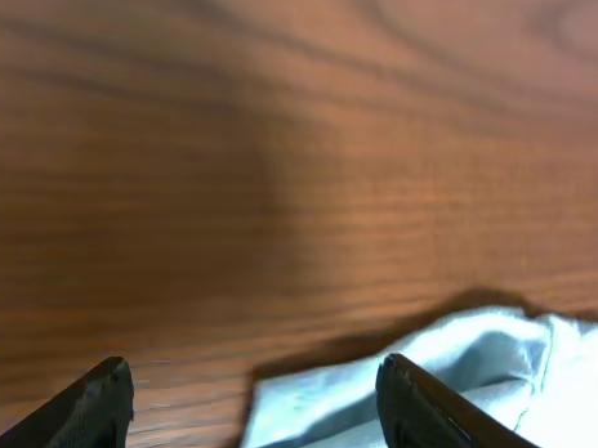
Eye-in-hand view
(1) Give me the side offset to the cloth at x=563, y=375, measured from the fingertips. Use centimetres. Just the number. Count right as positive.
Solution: +13.7
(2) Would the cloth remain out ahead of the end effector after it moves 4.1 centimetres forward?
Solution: Yes
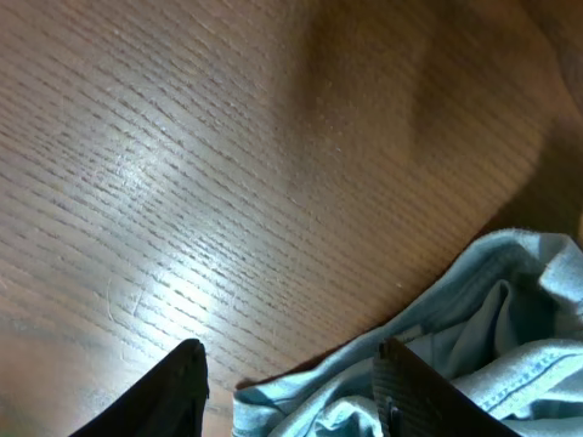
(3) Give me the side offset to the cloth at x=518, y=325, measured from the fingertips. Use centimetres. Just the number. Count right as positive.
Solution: +8.6
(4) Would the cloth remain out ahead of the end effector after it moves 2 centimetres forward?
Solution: Yes
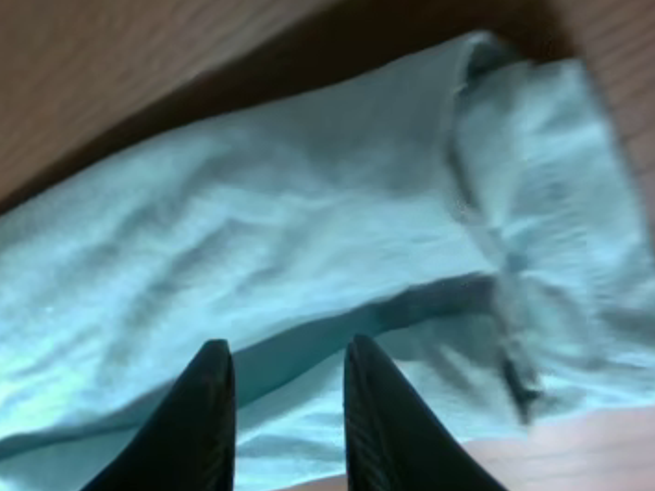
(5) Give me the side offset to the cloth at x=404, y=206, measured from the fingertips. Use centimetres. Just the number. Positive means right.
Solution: +2.8
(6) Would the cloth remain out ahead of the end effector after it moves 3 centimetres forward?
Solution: Yes
